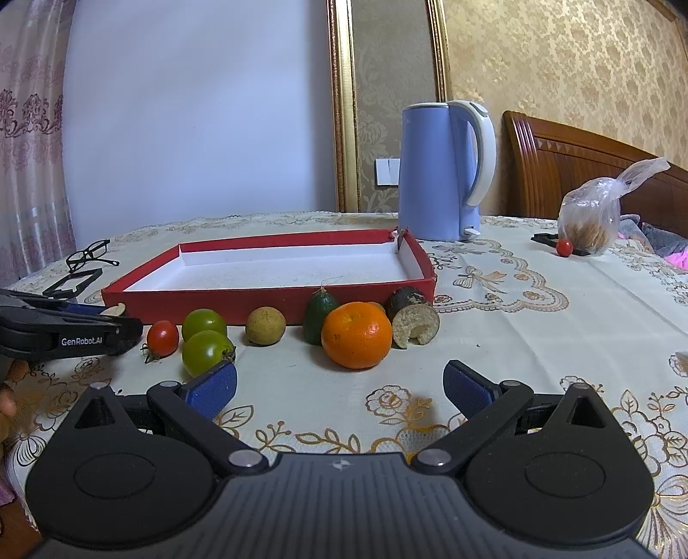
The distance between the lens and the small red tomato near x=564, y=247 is 40cm.
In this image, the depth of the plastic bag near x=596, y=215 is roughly 37cm.
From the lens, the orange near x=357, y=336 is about 19cm away.
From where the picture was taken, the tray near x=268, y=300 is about 25cm away.
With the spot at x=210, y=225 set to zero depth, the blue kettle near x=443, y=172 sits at -29cm.
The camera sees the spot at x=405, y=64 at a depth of 89cm.
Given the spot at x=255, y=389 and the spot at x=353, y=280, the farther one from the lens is the spot at x=353, y=280.
